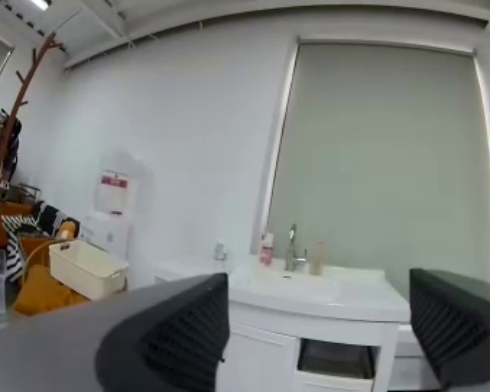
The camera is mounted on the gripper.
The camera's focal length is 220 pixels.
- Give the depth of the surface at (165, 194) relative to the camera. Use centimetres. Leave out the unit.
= 163
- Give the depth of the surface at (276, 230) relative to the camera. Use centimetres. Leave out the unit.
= 142
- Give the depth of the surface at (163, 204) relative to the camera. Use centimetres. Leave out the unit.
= 162
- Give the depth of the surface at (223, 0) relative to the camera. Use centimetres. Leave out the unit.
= 155
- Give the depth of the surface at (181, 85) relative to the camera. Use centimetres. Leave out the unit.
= 178
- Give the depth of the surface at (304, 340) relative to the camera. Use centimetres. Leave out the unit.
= 75
